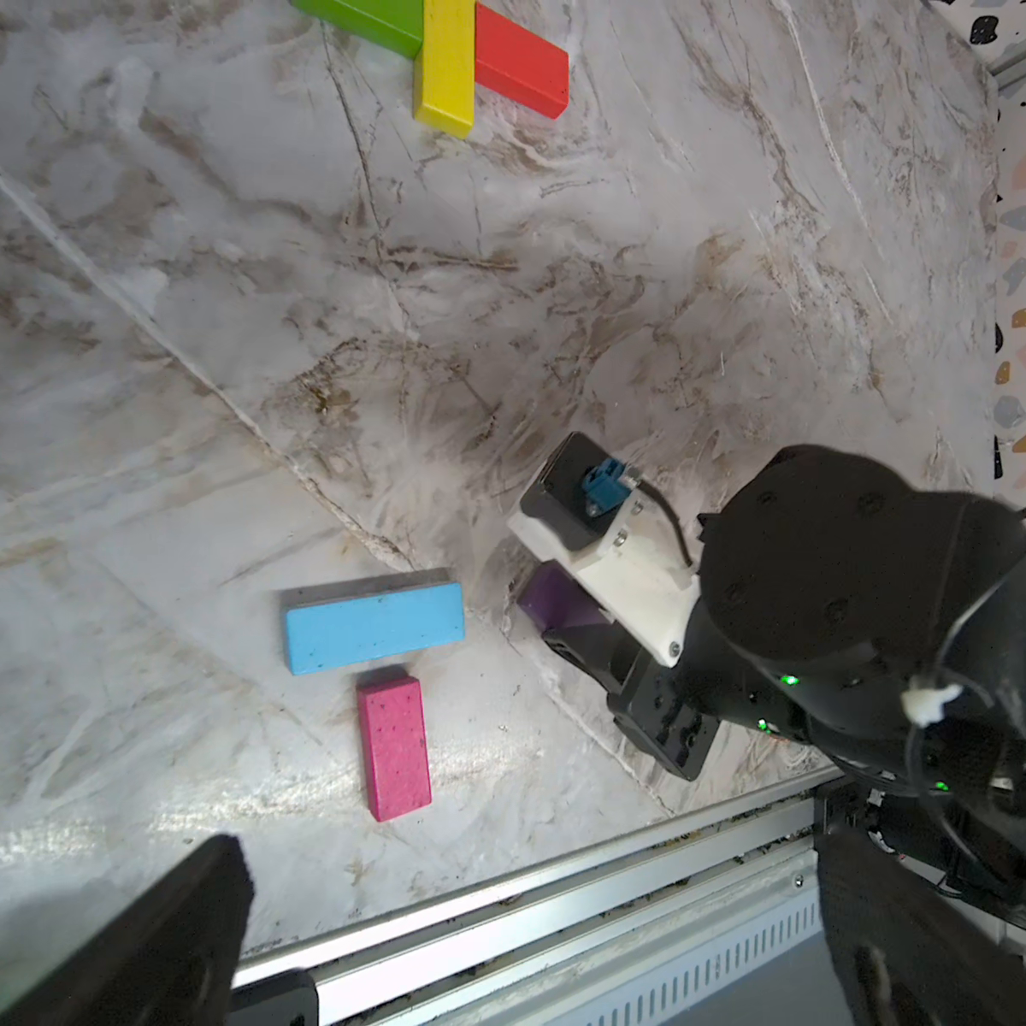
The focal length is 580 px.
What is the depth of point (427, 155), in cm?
30.4
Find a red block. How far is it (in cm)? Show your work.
Position in the image: (523, 73)
Endpoints: (475, 41), (567, 90)
Apparent span = sqrt((567 - 475)^2 + (90 - 41)^2) = 104 px
Physical span: about 5.7 cm
Depth = focal length * physical span / apparent span = 580 * 5.7 / 104 = 31.8 cm
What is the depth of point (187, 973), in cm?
7.9
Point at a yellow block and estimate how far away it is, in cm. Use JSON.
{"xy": [444, 66], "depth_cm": 29.3}
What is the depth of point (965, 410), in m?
0.648
